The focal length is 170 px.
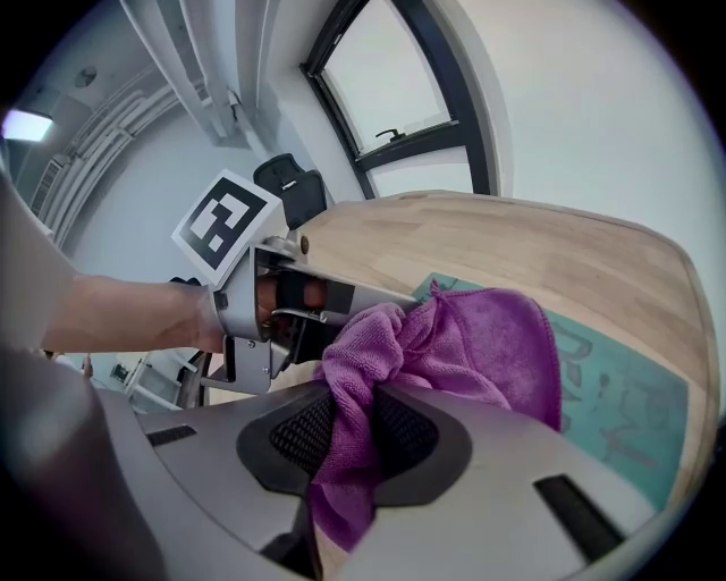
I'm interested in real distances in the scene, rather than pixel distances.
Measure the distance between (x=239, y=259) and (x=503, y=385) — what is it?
19.7cm

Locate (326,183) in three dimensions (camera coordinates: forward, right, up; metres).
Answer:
(1.041, -0.257, 0.787)

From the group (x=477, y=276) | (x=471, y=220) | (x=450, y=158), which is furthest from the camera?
(x=450, y=158)

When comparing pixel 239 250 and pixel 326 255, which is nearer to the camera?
pixel 239 250

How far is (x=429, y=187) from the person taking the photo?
79.2 cm

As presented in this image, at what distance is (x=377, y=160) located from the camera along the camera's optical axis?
2.972 ft

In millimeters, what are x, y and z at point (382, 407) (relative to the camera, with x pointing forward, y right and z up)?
(89, 11, -64)

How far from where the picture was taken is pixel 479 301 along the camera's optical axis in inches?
4.89

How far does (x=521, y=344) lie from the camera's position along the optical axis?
0.351 ft

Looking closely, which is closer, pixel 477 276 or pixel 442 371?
pixel 442 371

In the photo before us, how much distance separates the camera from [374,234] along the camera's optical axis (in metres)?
0.395

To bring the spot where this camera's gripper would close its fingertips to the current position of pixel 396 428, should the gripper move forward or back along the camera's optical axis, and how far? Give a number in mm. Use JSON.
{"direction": "back", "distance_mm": 29}

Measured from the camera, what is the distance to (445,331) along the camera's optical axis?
11.9 cm

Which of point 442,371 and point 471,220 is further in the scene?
point 471,220

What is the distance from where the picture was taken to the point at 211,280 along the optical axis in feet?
0.252

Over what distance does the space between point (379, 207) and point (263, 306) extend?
56.6 centimetres

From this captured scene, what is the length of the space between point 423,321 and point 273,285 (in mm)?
104

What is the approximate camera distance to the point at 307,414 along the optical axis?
0.069 m

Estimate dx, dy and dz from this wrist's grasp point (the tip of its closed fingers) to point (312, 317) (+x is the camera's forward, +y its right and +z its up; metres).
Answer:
(0.001, -0.026, 0.040)

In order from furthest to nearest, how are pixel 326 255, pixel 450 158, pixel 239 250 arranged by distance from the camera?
pixel 450 158 > pixel 326 255 > pixel 239 250

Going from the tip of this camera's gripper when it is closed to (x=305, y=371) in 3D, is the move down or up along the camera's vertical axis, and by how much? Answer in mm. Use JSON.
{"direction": "down", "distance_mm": 38}

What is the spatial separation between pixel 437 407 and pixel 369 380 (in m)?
0.044

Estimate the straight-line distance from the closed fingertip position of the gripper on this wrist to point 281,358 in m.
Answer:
0.055

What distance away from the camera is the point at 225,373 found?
0.109 meters

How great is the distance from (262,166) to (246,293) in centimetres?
113.7

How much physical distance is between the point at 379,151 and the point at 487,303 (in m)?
1.123

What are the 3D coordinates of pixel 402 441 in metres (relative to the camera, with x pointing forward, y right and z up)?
(0.073, 0.020, -0.076)
